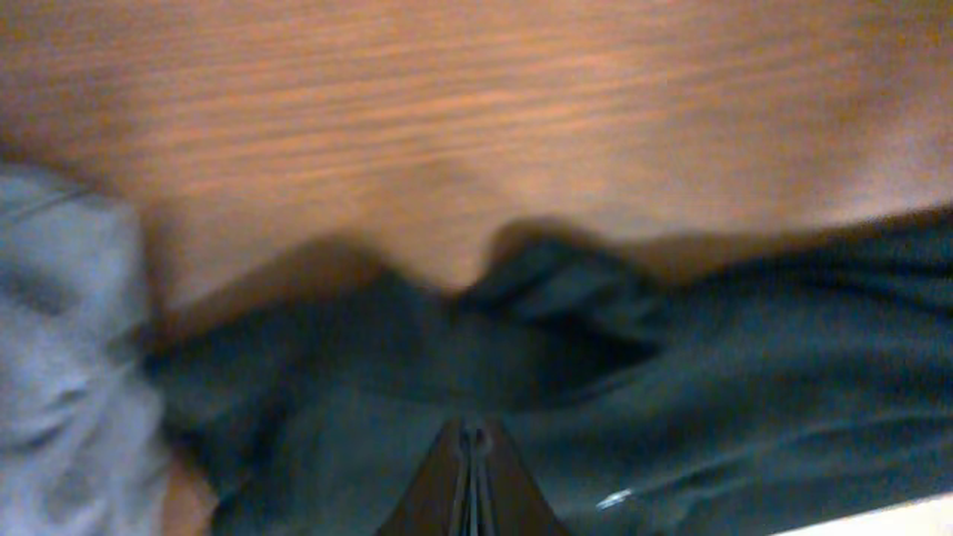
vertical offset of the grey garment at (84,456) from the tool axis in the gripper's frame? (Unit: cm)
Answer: down: 6.6 cm
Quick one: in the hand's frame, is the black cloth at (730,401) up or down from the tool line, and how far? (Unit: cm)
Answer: down: 6.9 cm
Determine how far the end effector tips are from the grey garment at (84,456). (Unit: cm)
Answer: roughly 16.7 cm
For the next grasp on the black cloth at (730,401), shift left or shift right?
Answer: right
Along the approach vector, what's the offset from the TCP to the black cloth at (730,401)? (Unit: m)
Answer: roughly 0.090 m
